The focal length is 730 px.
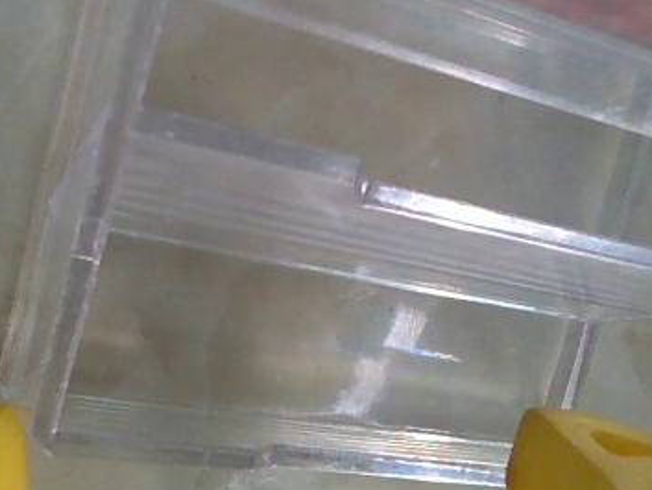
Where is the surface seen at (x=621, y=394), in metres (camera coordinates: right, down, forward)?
(0.060, 0.030, 0.158)

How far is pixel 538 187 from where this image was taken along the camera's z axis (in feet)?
0.452

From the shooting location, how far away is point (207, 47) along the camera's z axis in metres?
0.110

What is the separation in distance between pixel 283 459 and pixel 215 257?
0.130ft

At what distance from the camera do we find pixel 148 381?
0.119 m

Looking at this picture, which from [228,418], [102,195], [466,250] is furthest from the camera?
[228,418]

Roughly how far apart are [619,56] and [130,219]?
0.074 metres

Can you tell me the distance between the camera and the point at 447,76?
0.126m

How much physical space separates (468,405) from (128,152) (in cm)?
10.0

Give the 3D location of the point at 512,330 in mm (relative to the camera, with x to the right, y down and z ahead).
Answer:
(35, 16, 144)

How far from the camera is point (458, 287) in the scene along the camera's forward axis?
13.6 cm

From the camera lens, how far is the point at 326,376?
0.131m

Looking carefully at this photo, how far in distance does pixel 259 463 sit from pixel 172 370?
2.4 centimetres

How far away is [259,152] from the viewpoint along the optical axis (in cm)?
6.4

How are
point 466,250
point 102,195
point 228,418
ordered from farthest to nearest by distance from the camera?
point 228,418
point 466,250
point 102,195

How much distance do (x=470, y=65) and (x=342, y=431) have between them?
0.224 feet

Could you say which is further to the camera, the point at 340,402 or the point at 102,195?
the point at 340,402

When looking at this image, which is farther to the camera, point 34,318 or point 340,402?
point 340,402

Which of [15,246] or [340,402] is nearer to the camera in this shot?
[15,246]

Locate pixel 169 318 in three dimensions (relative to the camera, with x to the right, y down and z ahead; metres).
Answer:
(-0.026, 0.012, 0.118)

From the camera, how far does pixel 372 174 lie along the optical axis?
4.93 inches

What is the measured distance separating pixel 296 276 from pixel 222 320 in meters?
0.014

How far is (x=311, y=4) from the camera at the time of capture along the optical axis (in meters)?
0.107
